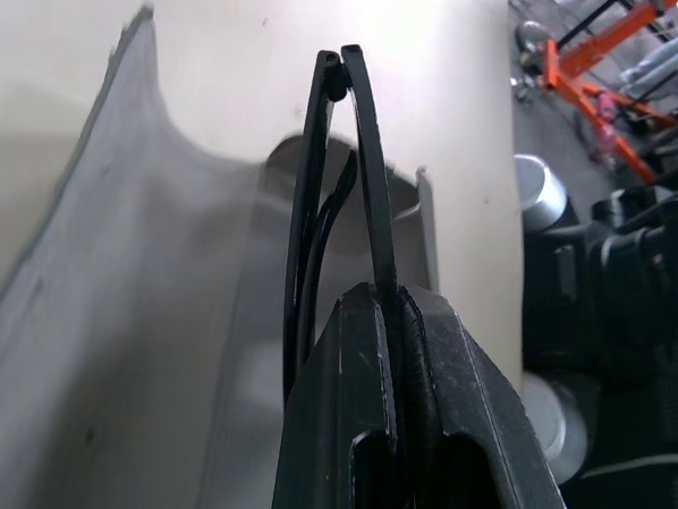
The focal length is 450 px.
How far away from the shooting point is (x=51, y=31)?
0.440 ft

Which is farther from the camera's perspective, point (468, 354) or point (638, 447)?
point (638, 447)

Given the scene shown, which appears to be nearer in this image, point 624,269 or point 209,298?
point 209,298

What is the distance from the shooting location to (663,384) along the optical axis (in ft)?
1.089

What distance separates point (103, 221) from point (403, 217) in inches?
4.30

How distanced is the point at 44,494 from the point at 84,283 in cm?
4.9

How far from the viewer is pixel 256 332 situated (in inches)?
5.29

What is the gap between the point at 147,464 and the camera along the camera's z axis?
10.9 cm

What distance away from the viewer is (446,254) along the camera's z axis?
0.188m

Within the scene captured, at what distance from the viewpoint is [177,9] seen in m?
0.163

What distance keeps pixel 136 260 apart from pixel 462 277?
0.126 metres

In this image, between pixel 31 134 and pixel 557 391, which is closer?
pixel 31 134

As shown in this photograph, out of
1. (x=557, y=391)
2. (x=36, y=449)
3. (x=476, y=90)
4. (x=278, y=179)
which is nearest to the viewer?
(x=36, y=449)

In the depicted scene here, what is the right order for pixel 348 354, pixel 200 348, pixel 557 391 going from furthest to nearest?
pixel 557 391, pixel 200 348, pixel 348 354

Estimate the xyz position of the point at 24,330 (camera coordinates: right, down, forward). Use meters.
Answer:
(-0.074, 0.018, 0.105)

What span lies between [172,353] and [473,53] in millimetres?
243

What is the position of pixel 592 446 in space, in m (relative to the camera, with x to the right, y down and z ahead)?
(0.183, 0.139, 0.315)

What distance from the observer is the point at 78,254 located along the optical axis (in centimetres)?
11.6

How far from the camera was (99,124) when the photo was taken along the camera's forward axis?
0.131 m

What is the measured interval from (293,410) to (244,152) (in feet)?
0.368

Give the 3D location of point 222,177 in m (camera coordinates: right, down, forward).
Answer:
(-0.038, -0.026, 0.148)

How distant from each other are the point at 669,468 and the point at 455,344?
1.183ft

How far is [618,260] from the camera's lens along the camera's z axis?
31.9 cm
